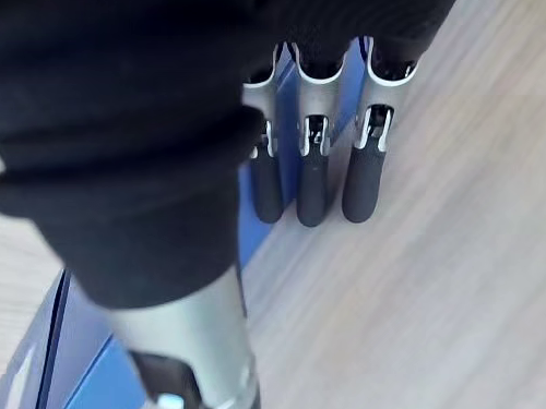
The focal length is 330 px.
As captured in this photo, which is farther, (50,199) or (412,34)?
(412,34)

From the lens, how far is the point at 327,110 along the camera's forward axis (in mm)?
124

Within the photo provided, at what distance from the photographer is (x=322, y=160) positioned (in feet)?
0.547

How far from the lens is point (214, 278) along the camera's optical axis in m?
0.063

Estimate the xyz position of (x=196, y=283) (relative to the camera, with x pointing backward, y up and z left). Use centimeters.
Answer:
(-6.1, -1.5, 1.4)

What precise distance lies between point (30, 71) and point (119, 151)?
0.015m

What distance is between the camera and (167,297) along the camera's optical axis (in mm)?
59

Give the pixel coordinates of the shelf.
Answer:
(461, 281)

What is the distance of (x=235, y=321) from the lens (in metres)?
0.071

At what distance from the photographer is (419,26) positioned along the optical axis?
75 mm

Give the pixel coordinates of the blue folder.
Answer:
(79, 370)

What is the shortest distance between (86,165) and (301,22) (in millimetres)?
47

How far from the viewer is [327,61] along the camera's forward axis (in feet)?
0.372

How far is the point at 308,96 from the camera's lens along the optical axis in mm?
132

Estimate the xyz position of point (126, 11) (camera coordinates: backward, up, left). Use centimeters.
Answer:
(-4.8, 2.7, 2.0)

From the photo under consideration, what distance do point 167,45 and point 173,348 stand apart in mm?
52

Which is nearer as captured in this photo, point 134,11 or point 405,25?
point 134,11

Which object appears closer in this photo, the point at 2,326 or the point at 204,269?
the point at 204,269

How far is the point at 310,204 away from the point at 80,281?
10.8 cm
